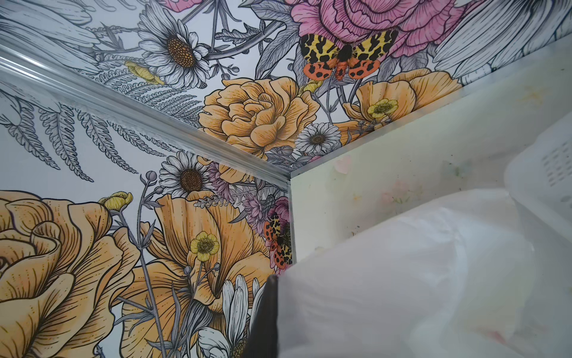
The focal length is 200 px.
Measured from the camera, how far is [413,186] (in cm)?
40.8

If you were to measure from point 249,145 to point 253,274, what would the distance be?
0.316 m

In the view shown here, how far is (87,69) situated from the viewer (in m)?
0.348

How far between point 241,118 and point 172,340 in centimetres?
42.3

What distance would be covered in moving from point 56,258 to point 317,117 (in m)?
0.510

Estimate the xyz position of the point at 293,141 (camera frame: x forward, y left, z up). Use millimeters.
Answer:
(557, -41, 80)

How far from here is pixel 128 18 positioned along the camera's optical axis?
0.287m

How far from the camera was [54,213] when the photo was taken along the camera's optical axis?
0.300m

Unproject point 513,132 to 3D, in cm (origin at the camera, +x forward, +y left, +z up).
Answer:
(32.8, -38.5, 6.0)

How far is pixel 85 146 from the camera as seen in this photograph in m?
0.352

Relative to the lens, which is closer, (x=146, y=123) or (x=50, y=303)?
(x=50, y=303)

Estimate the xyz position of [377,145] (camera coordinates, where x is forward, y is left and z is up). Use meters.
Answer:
(0.487, -0.239, 0.062)

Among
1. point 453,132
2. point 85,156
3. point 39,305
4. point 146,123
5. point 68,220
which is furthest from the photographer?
point 146,123

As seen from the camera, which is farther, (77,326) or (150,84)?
(150,84)

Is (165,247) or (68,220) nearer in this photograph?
(68,220)

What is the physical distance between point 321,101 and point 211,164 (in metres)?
0.310

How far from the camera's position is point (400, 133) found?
1.493 ft

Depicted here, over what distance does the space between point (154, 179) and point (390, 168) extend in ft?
1.672

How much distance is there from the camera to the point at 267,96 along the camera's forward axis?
1.375 ft

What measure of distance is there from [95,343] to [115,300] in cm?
5.0

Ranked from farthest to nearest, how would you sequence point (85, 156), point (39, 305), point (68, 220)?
point (85, 156), point (68, 220), point (39, 305)

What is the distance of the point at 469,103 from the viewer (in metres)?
0.380

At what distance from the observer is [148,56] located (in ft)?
1.100
